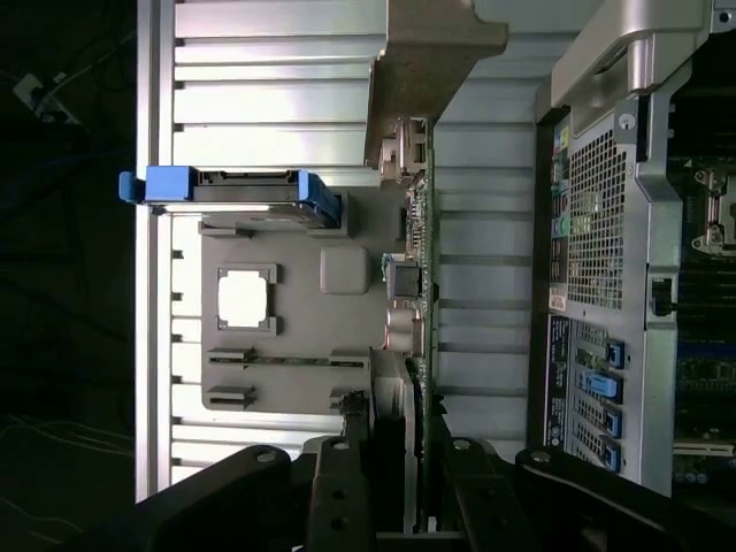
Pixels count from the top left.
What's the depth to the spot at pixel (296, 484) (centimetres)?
9.9 centimetres
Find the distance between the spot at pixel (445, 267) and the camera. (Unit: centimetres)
40.8 centimetres
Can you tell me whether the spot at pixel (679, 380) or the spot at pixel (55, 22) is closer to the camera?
The spot at pixel (679, 380)
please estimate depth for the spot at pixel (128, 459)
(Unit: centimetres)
130.9 centimetres
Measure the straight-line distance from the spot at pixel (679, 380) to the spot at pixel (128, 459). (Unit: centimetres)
140.7 centimetres
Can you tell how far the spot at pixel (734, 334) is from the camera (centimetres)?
37.1 centimetres
